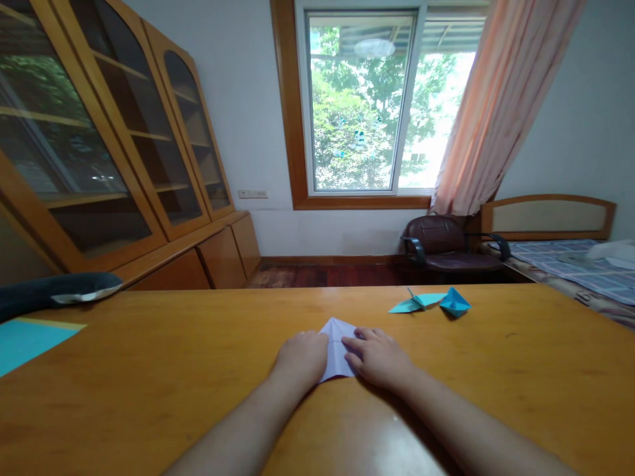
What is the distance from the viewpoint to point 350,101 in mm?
4990

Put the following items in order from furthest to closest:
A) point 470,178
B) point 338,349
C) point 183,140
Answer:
point 470,178
point 183,140
point 338,349

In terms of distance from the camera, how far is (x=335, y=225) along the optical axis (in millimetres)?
1902

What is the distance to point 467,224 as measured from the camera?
1663 mm

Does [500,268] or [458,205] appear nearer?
[500,268]

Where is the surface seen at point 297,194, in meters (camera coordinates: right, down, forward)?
(-0.162, -0.479, 1.714)

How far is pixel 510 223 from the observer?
5.447ft

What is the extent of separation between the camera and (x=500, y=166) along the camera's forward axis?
143.8 cm

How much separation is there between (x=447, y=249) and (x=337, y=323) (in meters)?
1.66

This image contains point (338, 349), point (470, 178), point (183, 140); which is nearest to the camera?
point (338, 349)

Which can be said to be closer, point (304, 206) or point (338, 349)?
point (338, 349)

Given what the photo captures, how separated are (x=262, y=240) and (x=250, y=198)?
0.50 m

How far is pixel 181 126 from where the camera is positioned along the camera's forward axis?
116.6 cm

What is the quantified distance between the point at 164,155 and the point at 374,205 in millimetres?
1774

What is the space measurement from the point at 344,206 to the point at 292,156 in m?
0.66

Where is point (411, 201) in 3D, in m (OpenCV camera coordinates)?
(0.835, -0.435, 1.781)

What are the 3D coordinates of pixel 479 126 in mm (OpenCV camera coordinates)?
(1091, -1008, 1325)

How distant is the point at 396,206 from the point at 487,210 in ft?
2.27

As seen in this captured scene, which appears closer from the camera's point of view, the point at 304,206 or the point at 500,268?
the point at 500,268

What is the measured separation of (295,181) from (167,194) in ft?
3.63

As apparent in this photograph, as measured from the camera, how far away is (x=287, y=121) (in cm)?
144.3

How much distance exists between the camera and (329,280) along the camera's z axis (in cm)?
174.2

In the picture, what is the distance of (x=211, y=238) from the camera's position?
120.8cm
